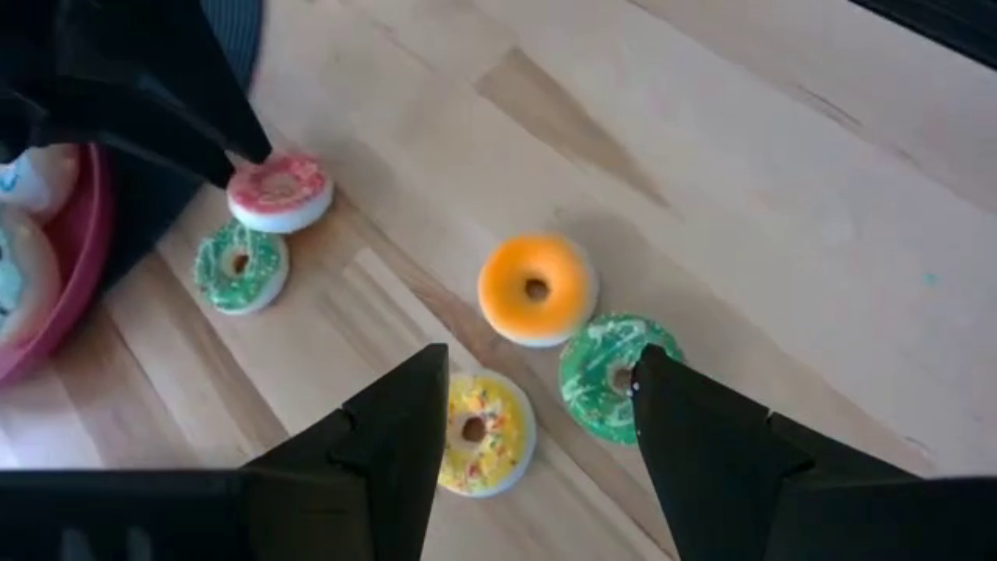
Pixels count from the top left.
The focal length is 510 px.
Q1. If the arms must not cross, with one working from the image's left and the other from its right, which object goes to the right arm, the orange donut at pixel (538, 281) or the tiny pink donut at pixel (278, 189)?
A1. The orange donut

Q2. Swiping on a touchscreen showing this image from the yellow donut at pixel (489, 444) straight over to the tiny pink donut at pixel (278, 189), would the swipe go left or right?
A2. Left

